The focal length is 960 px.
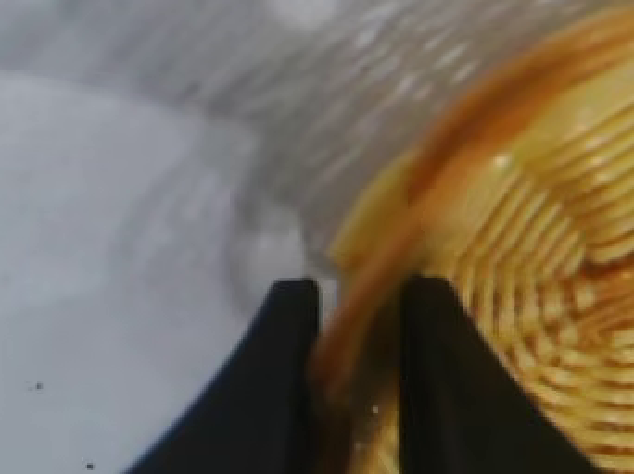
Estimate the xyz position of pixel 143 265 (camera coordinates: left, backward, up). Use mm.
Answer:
(28, -157, -4)

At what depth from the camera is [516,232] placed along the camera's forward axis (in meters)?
0.128

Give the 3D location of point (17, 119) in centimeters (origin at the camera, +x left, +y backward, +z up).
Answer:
(4.3, -14.0, 1.7)

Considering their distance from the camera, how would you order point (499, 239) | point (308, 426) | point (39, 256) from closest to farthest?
point (308, 426)
point (499, 239)
point (39, 256)

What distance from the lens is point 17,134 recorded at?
0.463 feet

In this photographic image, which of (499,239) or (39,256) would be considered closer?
(499,239)

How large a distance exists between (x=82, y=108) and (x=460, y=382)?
0.240ft

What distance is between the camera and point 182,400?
171 millimetres

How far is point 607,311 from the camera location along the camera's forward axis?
139 mm

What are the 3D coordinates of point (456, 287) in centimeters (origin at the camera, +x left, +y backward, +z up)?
(-1.9, -12.9, -0.7)

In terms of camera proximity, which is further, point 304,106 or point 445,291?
point 304,106

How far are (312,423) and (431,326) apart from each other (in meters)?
0.016

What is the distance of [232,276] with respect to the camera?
15.7 centimetres

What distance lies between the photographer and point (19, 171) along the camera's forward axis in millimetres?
145

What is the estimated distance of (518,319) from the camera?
0.443 feet

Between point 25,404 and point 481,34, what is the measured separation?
0.098m

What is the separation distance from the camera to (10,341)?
16.2 cm

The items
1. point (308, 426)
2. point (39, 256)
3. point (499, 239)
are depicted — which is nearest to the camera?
point (308, 426)

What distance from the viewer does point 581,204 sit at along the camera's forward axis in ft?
0.421

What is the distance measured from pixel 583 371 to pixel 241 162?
60 millimetres

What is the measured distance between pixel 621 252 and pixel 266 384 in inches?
2.46

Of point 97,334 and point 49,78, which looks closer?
point 49,78
